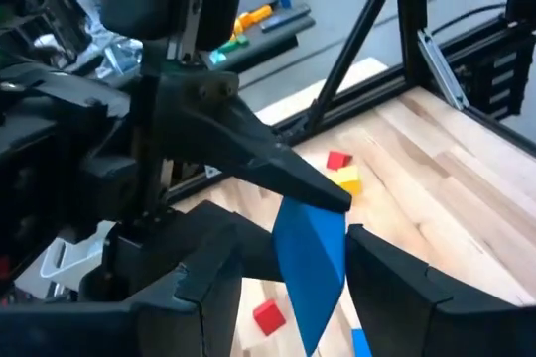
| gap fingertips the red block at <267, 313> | 326 millimetres. |
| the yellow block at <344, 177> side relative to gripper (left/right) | Right. |
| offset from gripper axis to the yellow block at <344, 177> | The sideways and vertical offset from the gripper's axis to the yellow block at <344, 177> is 108 millimetres right and 103 millimetres down. |
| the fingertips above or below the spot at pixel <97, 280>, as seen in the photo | Above. |
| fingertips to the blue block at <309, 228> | Right 6 millimetres, up 1 millimetre and forward 5 millimetres. |
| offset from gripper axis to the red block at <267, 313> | The sideways and vertical offset from the gripper's axis to the red block at <267, 313> is 8 millimetres left and 237 millimetres down. |
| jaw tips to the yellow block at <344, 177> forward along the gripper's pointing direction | 359 millimetres. |
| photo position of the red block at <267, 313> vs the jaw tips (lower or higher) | Lower. |
